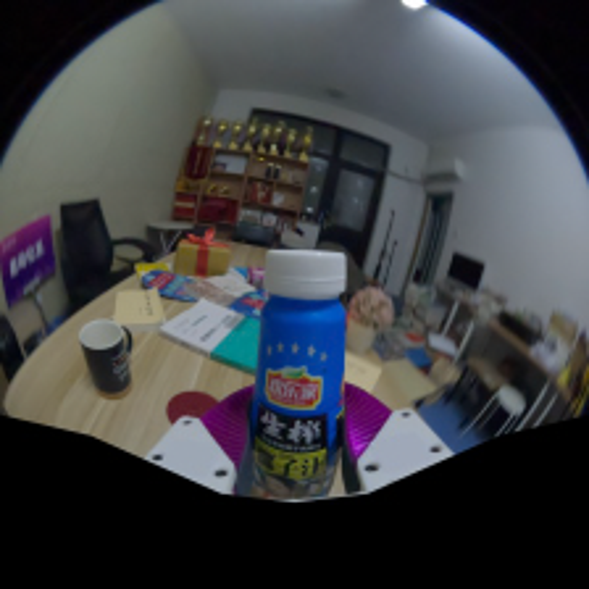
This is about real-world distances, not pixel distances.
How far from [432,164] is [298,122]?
2.35 metres

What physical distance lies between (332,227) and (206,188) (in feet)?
6.70

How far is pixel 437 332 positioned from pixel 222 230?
3.15 metres

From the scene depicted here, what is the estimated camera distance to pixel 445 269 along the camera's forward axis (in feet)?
9.13

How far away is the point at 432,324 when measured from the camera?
2.08m

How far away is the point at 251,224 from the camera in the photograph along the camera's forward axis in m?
2.39

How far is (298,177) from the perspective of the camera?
10.081 feet

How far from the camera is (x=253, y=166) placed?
9.562 feet

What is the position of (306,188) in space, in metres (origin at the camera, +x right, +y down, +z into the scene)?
(0.160, -1.619, 3.284)

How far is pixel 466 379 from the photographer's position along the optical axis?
1871mm

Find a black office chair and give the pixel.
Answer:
(88, 243)

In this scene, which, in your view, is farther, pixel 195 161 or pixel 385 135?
pixel 385 135

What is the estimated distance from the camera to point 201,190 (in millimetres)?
2829

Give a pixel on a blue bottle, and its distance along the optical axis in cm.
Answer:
[301,369], 8.7 cm

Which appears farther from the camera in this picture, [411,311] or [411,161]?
[411,161]

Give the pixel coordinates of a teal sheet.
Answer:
(240,343)

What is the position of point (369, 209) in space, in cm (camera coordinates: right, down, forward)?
(121.6, -139.2, 349.3)

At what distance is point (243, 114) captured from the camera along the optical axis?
8.766ft

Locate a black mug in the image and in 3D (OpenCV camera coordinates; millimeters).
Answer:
[106, 358], at (-254, 88, 216)

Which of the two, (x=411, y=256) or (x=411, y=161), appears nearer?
(x=411, y=161)

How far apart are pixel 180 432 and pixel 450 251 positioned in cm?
349.3

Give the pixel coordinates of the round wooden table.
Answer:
(59, 395)
